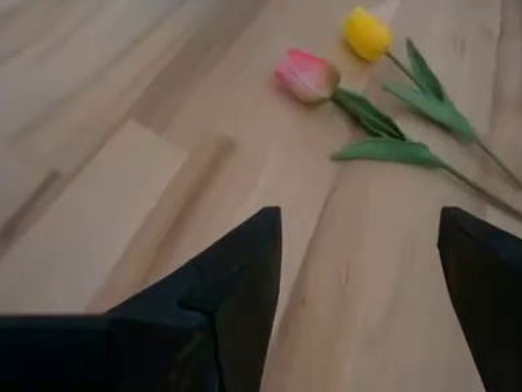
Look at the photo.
Would you be wrong to say the broad leaf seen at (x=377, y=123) is in neither the centre nor the left of the picture? Return JSON.
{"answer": "no"}
For someone being photographed and looking back at this camera, is the broad leaf on their left or right? Return JSON.
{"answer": "left"}
